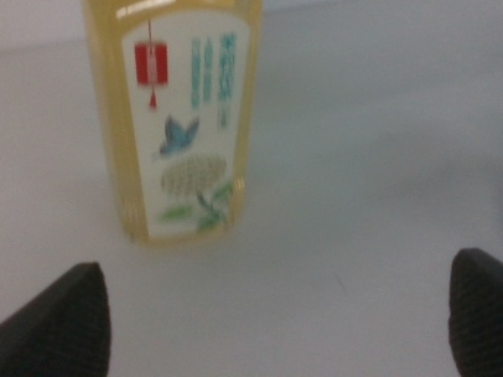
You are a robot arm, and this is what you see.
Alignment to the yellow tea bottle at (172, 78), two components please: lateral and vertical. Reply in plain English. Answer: 1.4 inches left and 1.0 inches up should do it.
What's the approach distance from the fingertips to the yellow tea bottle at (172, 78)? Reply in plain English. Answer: About 3.7 inches along the axis.
